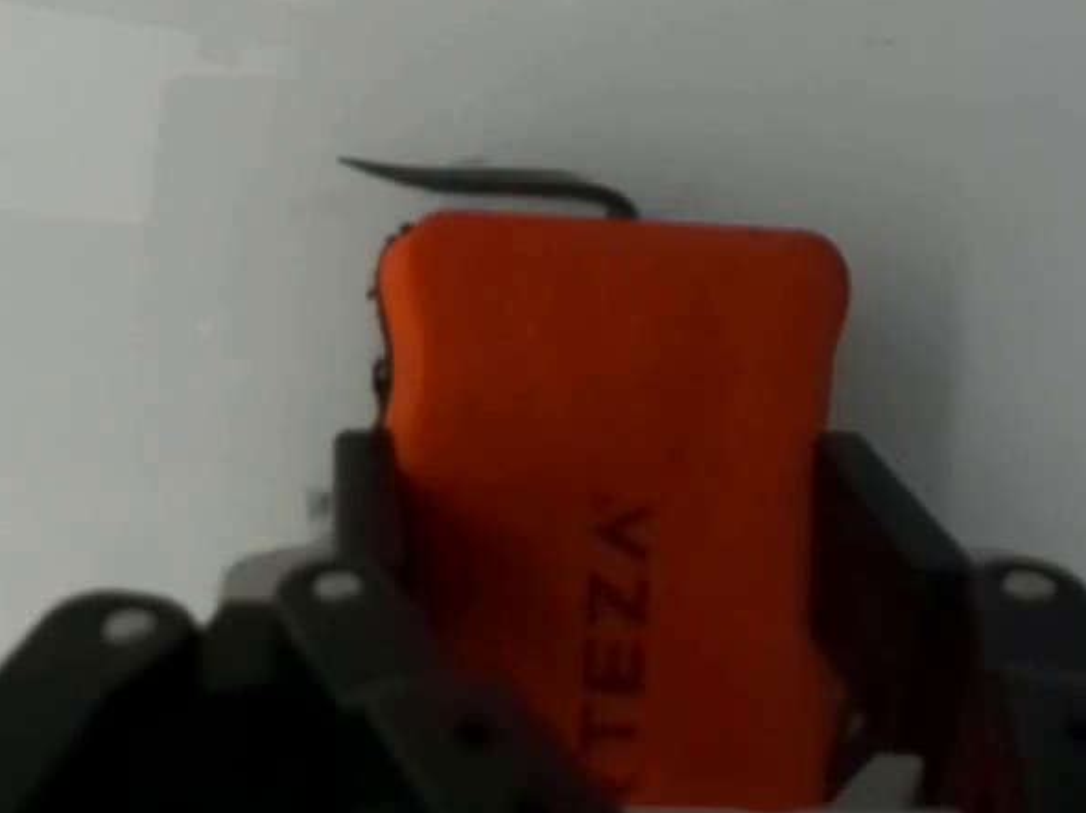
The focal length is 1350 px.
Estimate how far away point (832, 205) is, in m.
0.193
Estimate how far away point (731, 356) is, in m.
0.159
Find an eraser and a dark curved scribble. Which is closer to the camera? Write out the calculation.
Eraser: at (622, 330), depth ≈ 15.8 cm
Dark curved scribble: at (493, 179), depth ≈ 18.5 cm
Comparison: 15.8 < 18.5
Answer: eraser
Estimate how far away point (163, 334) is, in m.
0.182
